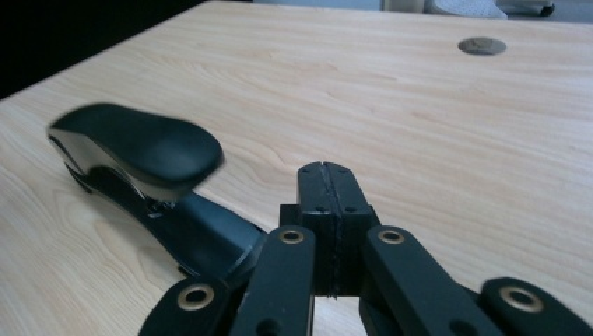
Give me the range from the camera to the spot at pixel (79,30). Answer in mm. No need to be exact.

About 574 millimeters.

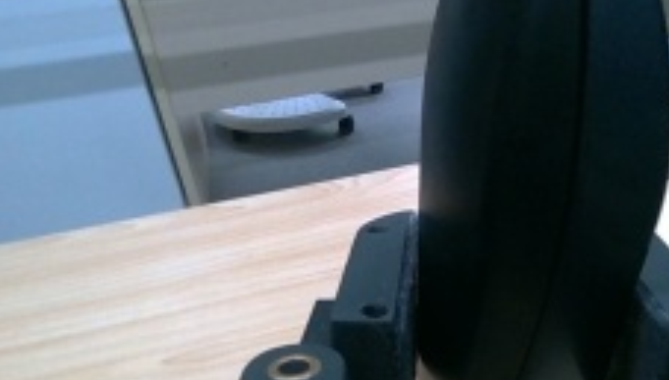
Give me the range from the camera to the spot at pixel (160,45). Answer in mm. No need to be exact.

About 1434 millimeters.

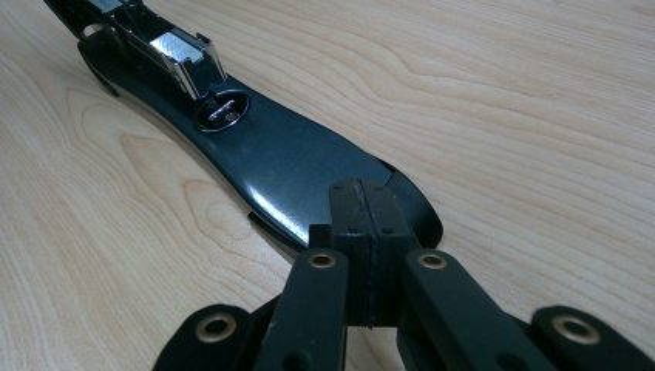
Give me the range from the camera to the spot at pixel (323,61). Answer in mm. No need to be exact.

About 193 millimeters.

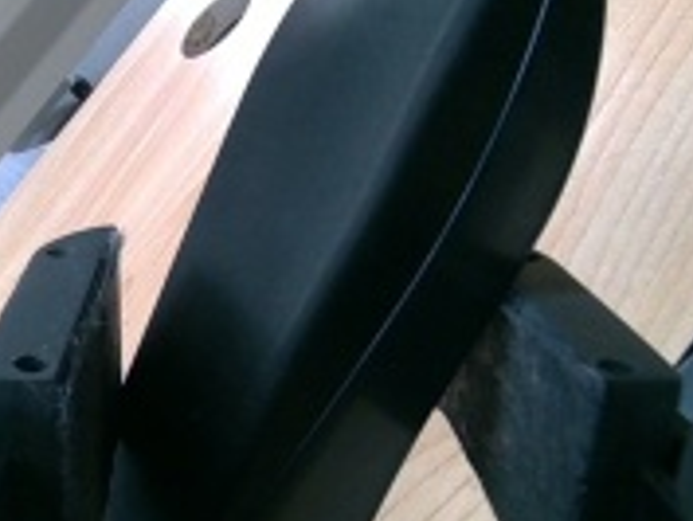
Give me the range from the camera to the spot at pixel (41,52). Answer in mm. No need to be exact.

About 1455 millimeters.

